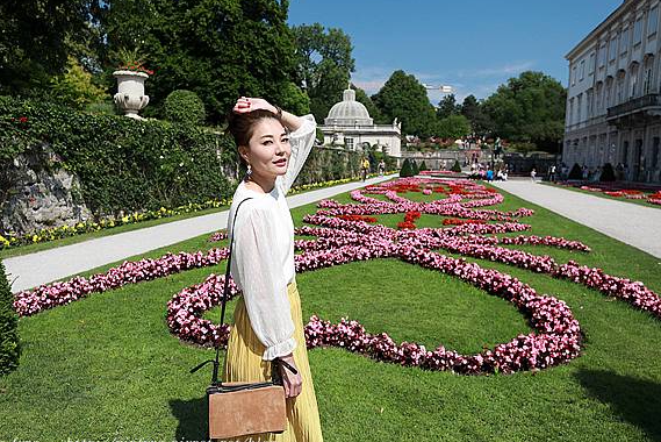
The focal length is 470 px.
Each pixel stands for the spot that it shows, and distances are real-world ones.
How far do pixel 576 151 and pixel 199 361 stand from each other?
5453 centimetres

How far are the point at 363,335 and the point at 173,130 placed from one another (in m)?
10.7

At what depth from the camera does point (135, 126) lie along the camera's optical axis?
37.6 feet

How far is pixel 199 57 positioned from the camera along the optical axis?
27632 mm

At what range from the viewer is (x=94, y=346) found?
4.06 meters

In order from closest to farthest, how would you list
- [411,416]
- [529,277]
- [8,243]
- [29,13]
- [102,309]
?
[411,416]
[102,309]
[529,277]
[8,243]
[29,13]

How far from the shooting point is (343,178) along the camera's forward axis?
1259 inches

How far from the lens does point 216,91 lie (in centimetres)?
2706

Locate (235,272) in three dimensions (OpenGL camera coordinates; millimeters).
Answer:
(-384, -208, -1884)

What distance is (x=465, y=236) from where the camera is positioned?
9.16 metres

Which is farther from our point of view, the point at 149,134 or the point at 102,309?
the point at 149,134

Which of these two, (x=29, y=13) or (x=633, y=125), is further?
(x=633, y=125)

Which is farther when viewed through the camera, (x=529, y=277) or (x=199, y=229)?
(x=199, y=229)

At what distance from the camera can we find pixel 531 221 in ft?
38.1

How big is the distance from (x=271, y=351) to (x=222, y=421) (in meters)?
0.32

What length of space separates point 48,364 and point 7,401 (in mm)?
578

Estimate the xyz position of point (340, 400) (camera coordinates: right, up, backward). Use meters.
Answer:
(0.07, -1.23, -3.23)

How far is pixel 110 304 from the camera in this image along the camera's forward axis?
5.18 metres

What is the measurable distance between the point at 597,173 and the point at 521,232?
116ft

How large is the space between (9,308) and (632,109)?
38923 mm

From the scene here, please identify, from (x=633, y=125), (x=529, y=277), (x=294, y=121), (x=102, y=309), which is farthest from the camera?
(x=633, y=125)

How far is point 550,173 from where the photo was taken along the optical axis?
140 feet

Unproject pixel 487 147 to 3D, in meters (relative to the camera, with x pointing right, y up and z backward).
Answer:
(25.48, 12.00, -76.53)
